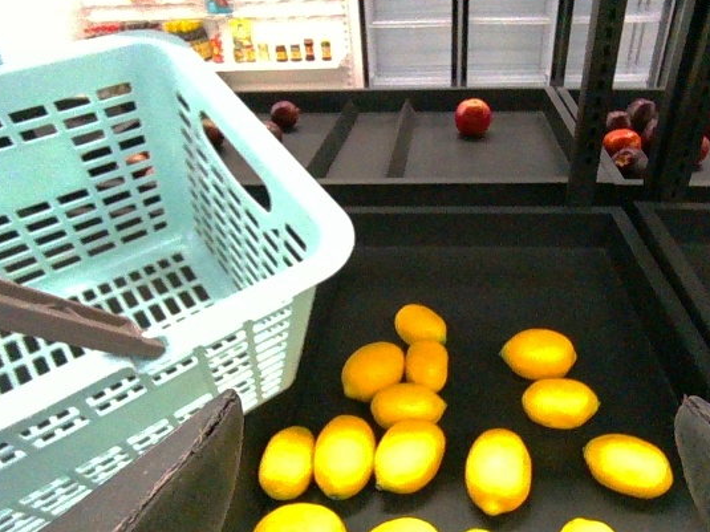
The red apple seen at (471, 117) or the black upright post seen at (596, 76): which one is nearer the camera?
black upright post
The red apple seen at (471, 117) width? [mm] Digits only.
96
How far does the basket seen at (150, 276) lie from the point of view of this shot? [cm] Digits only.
49.0
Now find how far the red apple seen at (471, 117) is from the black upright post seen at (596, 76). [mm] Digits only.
550
